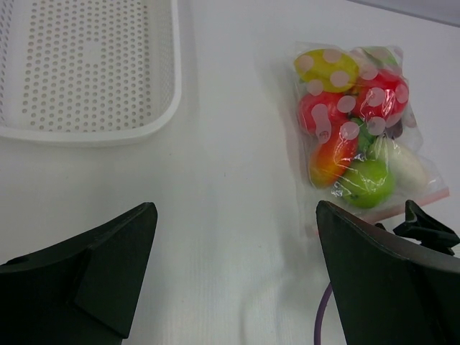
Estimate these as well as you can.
| the green fruit at (368, 182) depth along approach from the jaw tips (centimeters) | 17.9 |
| the green fruit at (368, 182) lateral position vs fingertips (centimeters) | right 19.9 |
